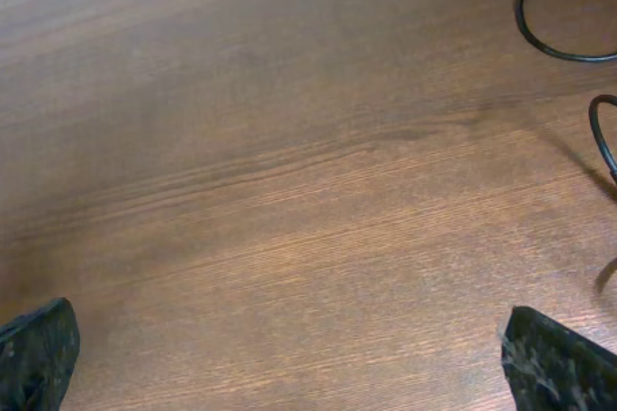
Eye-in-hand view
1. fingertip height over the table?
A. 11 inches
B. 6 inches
A
